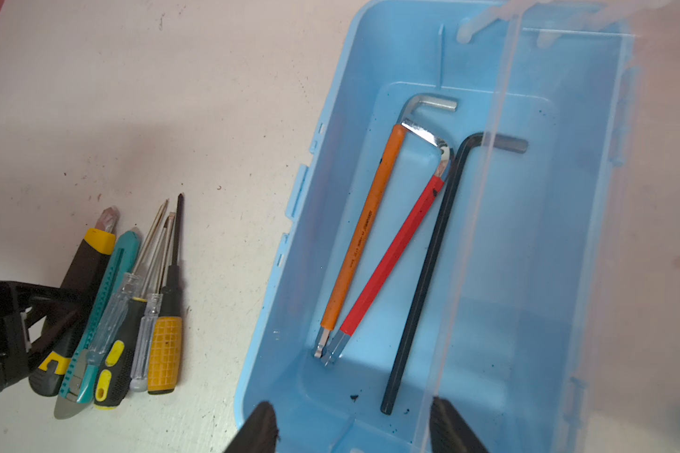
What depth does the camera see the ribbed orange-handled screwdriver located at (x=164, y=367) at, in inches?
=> approx. 9.9 inches
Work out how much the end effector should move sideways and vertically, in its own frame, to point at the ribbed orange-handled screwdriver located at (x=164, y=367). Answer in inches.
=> 5.6 inches to the left, then 4.4 inches down
